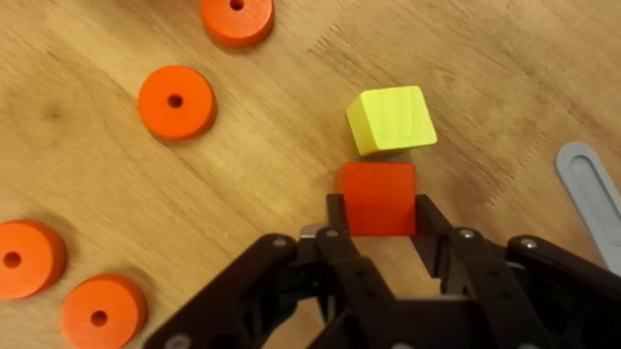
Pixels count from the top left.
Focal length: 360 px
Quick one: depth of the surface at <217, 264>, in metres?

0.186 metres

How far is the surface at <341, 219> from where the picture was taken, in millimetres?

139 millimetres

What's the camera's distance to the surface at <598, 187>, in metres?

0.148 metres

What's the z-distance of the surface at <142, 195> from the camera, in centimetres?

18.2 centimetres

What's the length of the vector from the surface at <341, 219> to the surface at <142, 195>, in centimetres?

10.8 centimetres

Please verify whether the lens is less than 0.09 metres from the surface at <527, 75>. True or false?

false

